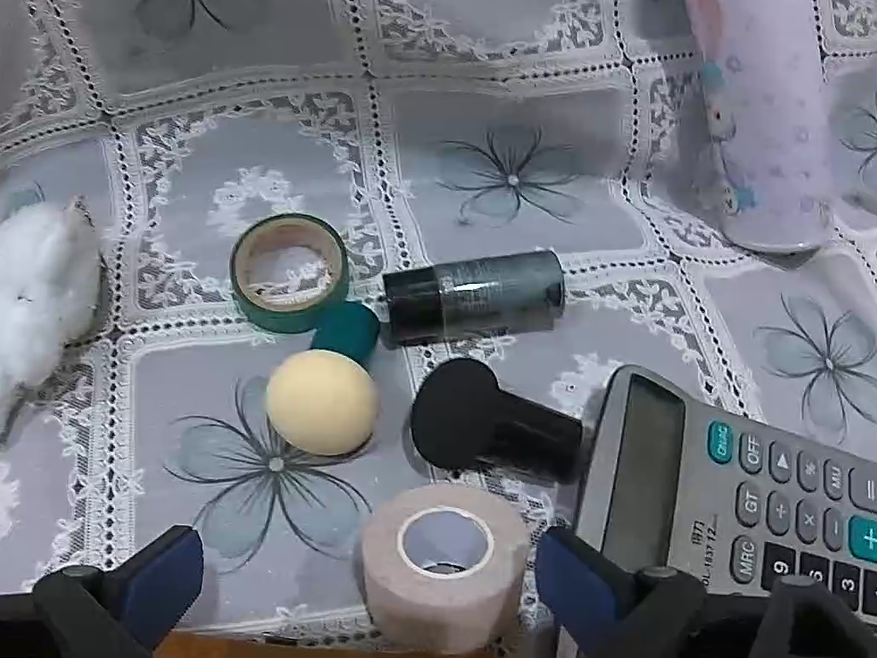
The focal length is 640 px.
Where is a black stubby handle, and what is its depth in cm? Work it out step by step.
Pixel: (487, 430)
Edge pixels: (411, 410), (582, 428)
Size in pixels = sqrt((582 - 411)**2 + (428 - 410)**2) = 172 px
True size ~ 5.7 cm
Distance = focal length * true size / size in pixels = 640 * 5.7 / 172 = 21.2 cm
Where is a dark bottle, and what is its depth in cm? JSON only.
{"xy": [475, 294], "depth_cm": 23.2}
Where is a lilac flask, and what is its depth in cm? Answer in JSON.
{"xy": [752, 55], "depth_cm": 21.0}
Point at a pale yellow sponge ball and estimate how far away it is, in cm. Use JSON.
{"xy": [321, 402], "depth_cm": 19.8}
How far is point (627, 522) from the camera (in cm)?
18.4
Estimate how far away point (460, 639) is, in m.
0.16
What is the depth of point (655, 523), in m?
0.19
